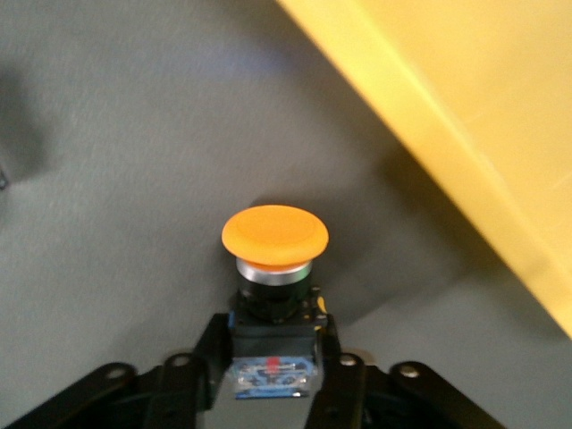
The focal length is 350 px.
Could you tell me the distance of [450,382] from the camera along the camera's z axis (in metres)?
0.185

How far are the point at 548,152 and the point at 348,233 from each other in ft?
0.296

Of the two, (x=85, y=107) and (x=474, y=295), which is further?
(x=474, y=295)

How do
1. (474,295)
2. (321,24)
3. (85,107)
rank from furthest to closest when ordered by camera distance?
(474,295) > (85,107) > (321,24)

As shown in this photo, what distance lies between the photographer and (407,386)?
10.1 centimetres

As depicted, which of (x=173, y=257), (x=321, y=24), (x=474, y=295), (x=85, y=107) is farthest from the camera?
(x=474, y=295)

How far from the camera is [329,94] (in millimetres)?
128

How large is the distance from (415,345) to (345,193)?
0.298 ft

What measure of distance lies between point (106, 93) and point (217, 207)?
5.7cm

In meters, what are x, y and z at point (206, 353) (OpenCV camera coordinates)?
(-0.030, 0.050, 0.124)

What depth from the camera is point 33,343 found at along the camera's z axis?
15.4 centimetres

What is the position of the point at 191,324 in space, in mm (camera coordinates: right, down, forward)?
(-44, 50, 158)

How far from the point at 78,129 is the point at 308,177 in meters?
0.087

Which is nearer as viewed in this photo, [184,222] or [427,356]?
[184,222]

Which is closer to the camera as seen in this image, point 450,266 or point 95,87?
point 95,87

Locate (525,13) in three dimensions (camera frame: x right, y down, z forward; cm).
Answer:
(8.6, -7.3, 12.4)

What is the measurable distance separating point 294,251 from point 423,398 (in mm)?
58

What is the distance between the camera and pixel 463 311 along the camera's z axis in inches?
6.66

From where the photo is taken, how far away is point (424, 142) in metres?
0.116

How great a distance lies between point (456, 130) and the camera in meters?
0.114

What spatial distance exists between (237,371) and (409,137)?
109 millimetres

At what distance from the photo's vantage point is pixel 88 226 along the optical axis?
138 millimetres

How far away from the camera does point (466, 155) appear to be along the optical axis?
0.383 feet
